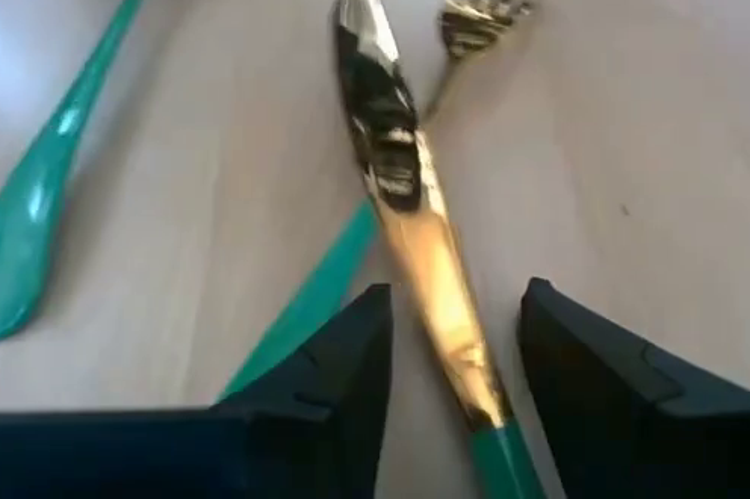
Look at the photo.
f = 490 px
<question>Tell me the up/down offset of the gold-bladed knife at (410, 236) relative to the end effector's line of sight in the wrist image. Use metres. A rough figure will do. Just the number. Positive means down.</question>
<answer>-0.02</answer>
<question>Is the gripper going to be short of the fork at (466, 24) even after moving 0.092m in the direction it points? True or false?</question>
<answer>False</answer>
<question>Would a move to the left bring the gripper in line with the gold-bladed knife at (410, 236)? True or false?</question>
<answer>True</answer>
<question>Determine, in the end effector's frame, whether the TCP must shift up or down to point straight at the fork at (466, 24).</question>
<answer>up</answer>
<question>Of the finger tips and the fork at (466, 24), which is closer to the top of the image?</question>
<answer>The fork at (466, 24)</answer>
